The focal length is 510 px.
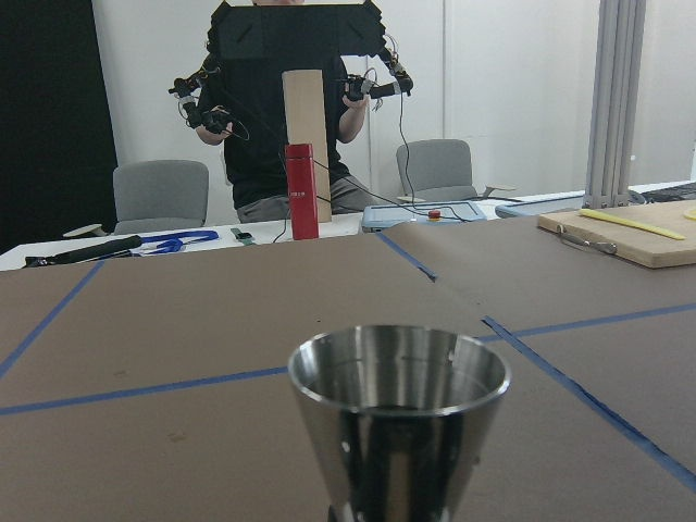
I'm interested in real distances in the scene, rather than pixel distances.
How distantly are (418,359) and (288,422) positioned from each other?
0.159m

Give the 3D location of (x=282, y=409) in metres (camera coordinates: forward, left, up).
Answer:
(0.333, 0.044, -0.096)

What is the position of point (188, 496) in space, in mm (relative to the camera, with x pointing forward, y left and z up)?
(261, 83, -120)

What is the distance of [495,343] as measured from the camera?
16.01 inches

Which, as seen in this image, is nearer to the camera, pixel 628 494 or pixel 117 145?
pixel 628 494

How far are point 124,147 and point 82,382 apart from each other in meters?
2.276

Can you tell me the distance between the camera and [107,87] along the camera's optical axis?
7.542ft

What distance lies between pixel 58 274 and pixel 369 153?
7.115ft

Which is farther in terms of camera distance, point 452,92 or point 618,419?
point 452,92

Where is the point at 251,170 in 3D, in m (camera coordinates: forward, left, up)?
(1.694, 0.324, 0.314)

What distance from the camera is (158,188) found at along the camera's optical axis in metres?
2.163

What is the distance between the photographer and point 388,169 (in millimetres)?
2743

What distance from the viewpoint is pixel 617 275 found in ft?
1.779

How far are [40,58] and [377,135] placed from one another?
155.6 cm

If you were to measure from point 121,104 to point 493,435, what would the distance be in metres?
2.479

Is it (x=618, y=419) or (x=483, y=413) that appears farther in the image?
(x=618, y=419)

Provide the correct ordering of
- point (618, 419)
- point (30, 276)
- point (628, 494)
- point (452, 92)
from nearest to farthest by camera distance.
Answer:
point (628, 494)
point (618, 419)
point (30, 276)
point (452, 92)

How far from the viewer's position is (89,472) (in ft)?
0.928

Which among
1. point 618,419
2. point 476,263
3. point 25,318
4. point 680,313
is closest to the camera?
point 618,419

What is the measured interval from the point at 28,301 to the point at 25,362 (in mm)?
178

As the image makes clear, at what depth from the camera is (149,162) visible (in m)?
2.156

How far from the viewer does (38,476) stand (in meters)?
0.281

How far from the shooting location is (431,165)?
8.454ft
